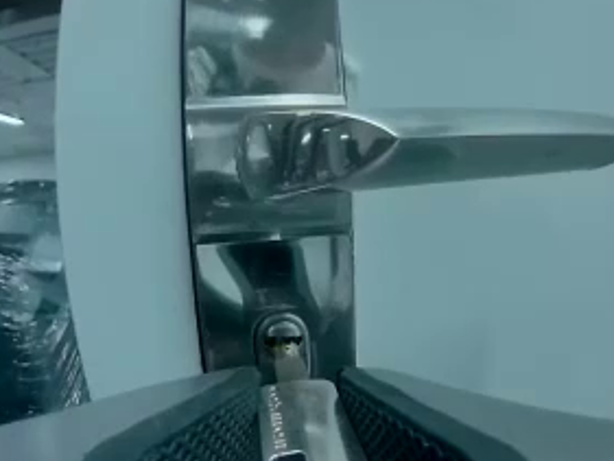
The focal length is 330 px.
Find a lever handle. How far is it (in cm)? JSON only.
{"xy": [341, 158], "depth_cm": 7.2}
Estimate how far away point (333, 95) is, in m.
0.13
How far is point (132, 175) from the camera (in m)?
0.12
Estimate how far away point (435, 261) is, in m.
0.14
